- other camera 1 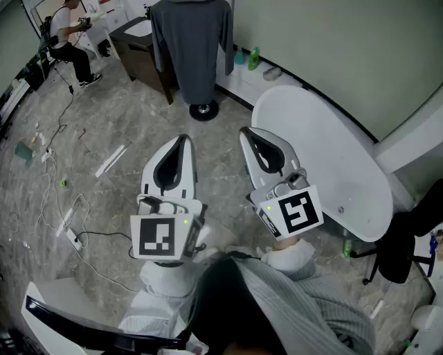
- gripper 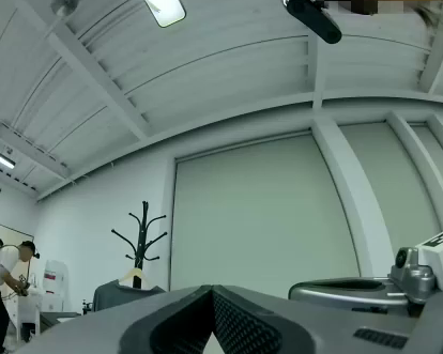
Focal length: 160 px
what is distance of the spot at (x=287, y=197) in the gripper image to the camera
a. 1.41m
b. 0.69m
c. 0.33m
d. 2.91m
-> a.
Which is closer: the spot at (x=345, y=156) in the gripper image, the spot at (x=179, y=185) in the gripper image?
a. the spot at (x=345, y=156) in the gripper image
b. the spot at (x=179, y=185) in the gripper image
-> a.
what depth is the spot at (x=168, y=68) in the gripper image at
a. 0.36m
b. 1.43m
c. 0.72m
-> b.
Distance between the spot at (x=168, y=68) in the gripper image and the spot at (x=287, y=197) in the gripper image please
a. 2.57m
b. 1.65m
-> b.
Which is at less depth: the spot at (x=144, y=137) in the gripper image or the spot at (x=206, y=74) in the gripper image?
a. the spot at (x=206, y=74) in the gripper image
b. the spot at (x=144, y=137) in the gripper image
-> a.
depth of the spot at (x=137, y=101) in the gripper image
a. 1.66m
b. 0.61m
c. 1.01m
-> a.
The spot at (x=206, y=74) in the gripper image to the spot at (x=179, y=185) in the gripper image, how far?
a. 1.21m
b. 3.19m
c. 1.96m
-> a.
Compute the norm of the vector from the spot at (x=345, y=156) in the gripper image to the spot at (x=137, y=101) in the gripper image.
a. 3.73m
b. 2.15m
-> b.
